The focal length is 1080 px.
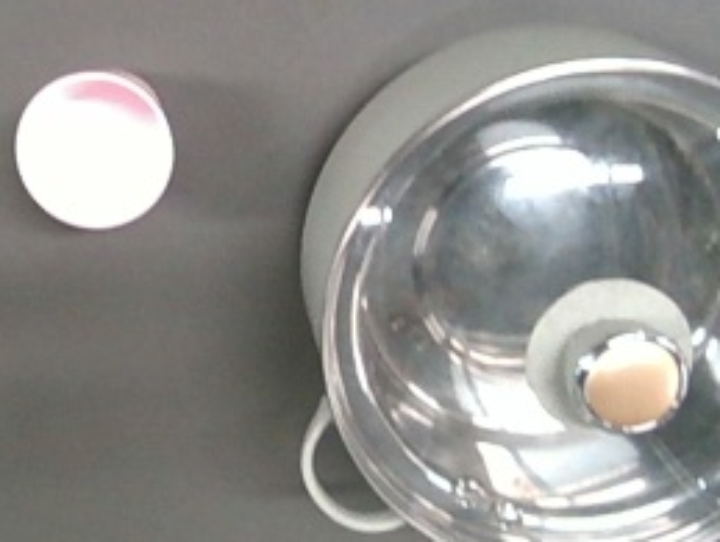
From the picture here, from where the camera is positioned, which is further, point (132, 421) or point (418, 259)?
point (132, 421)

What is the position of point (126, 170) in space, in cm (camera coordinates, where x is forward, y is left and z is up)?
(52.1, 11.5, 4.9)

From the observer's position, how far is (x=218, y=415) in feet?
2.11

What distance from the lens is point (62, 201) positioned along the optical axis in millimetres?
518

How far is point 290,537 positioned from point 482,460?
0.558ft

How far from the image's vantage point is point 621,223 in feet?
1.92

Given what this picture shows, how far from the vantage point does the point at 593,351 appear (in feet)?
1.48

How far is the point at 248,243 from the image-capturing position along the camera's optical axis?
0.61 meters

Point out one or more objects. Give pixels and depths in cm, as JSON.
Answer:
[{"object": "round knob", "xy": [635, 379], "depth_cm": 45.3}]

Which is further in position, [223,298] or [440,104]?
[223,298]

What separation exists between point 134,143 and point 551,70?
19.7 centimetres

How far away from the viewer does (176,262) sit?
2.008 ft

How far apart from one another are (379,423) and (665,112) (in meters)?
0.20

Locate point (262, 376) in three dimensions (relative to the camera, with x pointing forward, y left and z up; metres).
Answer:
(0.639, 0.058, -0.062)

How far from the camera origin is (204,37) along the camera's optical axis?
0.57 meters

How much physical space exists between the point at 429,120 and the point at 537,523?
0.674 feet

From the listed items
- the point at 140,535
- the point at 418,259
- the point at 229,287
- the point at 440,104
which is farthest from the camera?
the point at 140,535

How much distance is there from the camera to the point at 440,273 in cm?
58.7
